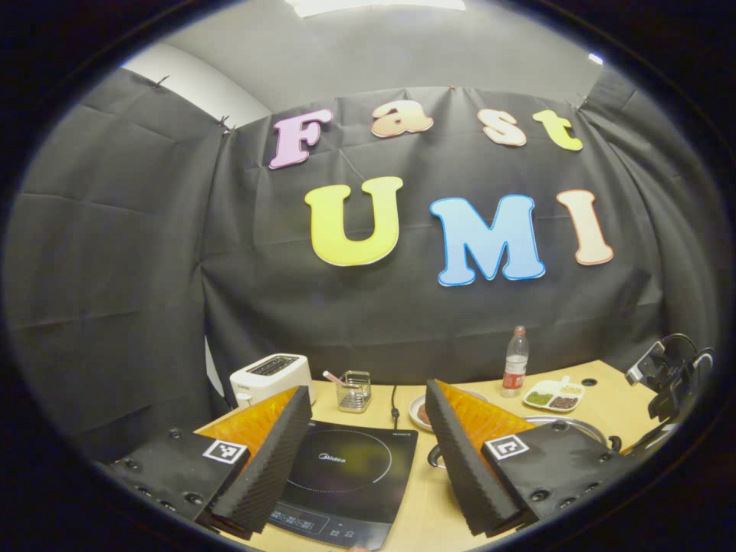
Compare the depth of pixel (501,400) and pixel (326,329). Which is farther? Tell me briefly.
Farther: pixel (326,329)
Please tell me the depth of pixel (220,305) as seen from the camera. Tell me briefly.
It's 88.8 centimetres away.
Please report the distance between the lens and pixel (442,143). Tell me briefly.
I'd say 79.4 centimetres.
distance camera pixel (199,139)
Tell me briefly.
Close to 93.5 centimetres.
Where along the depth axis is pixel (435,392), counting from the camera? Tell me briefly.
The camera is 12.4 centimetres from pixel (435,392).
